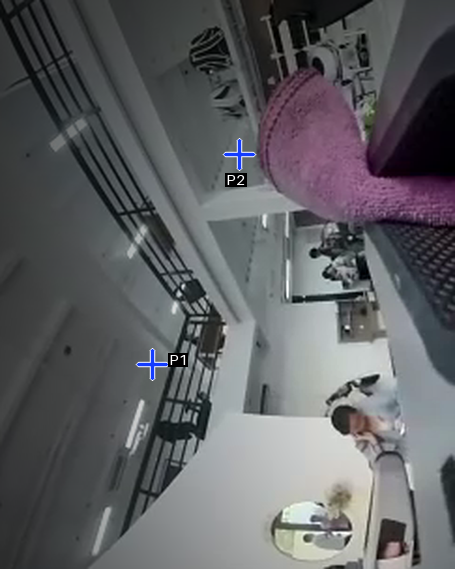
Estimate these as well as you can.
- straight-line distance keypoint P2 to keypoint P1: 596 centimeters
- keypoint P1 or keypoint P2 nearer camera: keypoint P2
